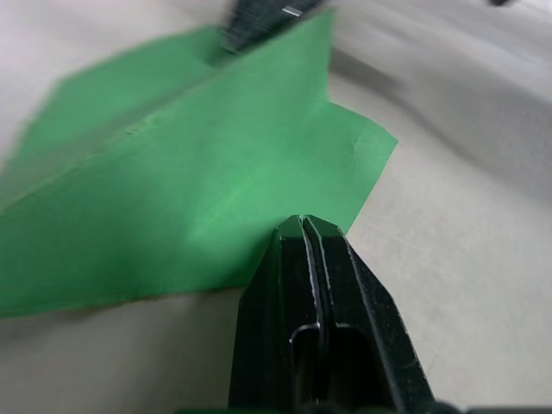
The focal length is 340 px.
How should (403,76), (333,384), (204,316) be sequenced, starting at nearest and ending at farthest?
1. (333,384)
2. (204,316)
3. (403,76)

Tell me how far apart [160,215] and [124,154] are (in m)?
0.017

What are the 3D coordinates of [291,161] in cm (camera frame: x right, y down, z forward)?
(0.5, -1.5, 11.6)

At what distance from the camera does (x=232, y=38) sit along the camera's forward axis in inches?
4.50

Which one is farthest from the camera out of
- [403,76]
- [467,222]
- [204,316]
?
[403,76]

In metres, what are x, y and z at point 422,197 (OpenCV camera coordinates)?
(0.052, -0.003, 0.121)

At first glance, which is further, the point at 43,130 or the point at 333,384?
the point at 43,130

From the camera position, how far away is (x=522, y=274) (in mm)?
108

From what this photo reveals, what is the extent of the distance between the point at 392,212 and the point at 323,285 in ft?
0.192

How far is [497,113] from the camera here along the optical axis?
0.162m

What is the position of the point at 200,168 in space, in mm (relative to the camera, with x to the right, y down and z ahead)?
(-21, -10, 95)

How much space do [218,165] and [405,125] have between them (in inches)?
3.40

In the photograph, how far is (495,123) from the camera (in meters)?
0.157

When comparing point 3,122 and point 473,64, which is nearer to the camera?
point 3,122

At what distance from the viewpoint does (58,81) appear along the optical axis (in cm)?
11.9

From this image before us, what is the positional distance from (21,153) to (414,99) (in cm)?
15.2

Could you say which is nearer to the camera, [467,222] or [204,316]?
[204,316]

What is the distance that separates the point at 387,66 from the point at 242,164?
0.350 ft

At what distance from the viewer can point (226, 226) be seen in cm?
9.6

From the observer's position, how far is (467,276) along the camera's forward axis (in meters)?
0.104

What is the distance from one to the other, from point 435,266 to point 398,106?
77 millimetres

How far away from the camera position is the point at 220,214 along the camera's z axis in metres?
0.097

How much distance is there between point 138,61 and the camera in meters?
0.130
